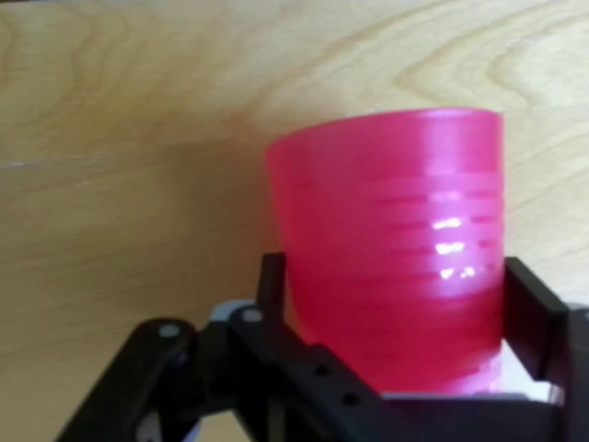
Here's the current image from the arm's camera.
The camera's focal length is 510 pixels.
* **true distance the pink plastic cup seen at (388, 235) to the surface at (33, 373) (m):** 0.138
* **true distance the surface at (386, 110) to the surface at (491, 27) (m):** 0.062
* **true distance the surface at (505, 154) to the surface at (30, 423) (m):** 0.210
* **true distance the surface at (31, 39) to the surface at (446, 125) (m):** 0.171
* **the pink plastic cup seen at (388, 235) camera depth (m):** 0.133
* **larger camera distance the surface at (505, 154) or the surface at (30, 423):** surface at (505, 154)
